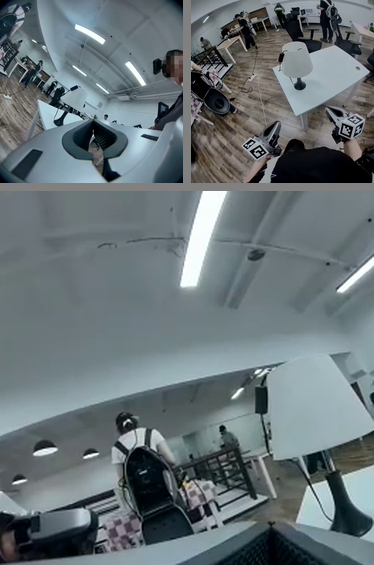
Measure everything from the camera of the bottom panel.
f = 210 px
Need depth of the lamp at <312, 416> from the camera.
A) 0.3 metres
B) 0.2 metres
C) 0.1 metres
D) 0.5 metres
A) 0.3 metres
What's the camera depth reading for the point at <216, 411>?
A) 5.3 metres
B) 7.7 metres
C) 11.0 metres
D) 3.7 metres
A) 5.3 metres
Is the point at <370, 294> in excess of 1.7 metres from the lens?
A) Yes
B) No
A) Yes
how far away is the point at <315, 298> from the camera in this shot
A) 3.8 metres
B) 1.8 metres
A) 3.8 metres
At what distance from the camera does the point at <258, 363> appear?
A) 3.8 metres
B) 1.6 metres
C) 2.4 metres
A) 3.8 metres
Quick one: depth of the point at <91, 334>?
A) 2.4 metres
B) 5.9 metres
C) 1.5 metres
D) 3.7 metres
D) 3.7 metres
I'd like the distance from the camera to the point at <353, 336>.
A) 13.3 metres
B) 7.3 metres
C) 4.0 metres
C) 4.0 metres
